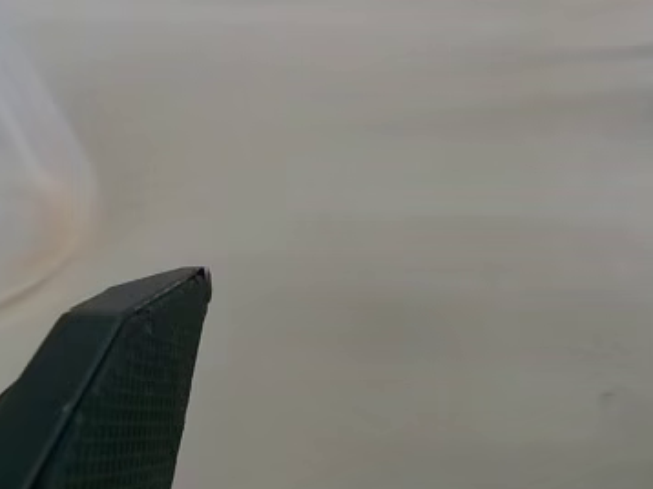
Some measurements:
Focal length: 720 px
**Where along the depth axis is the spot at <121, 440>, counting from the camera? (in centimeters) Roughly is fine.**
about 7 cm

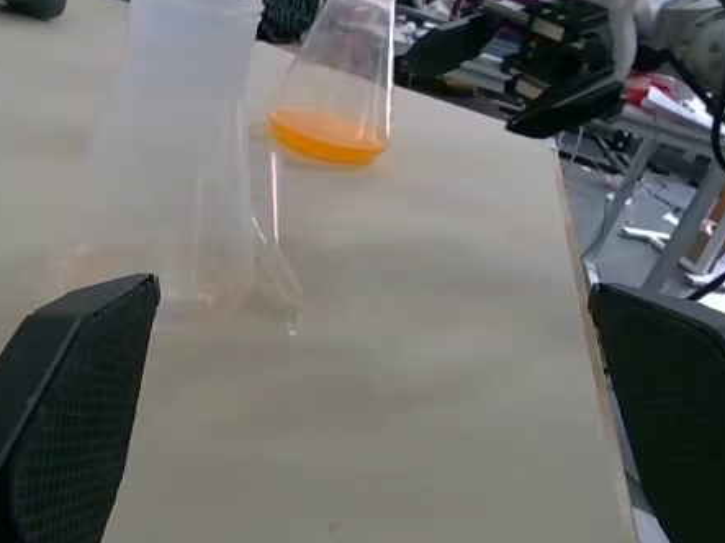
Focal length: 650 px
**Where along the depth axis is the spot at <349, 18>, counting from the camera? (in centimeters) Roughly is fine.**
about 45 cm

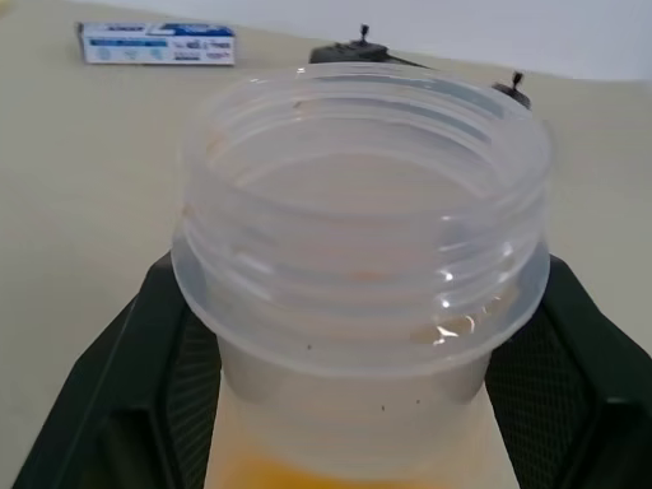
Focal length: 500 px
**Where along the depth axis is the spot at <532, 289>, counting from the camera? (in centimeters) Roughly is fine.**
about 7 cm

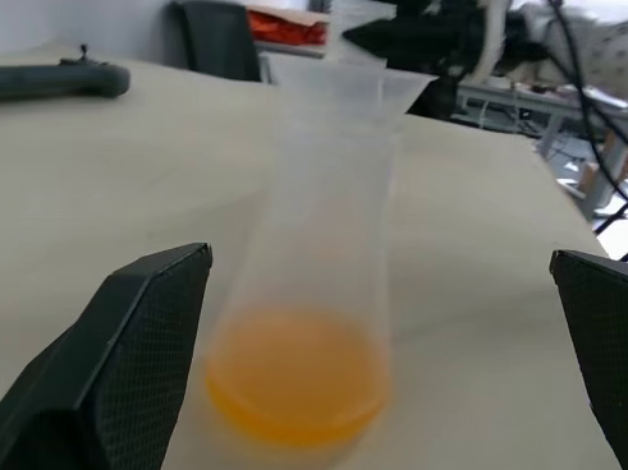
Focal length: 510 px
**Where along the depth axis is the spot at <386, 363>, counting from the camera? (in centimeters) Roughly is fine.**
about 25 cm

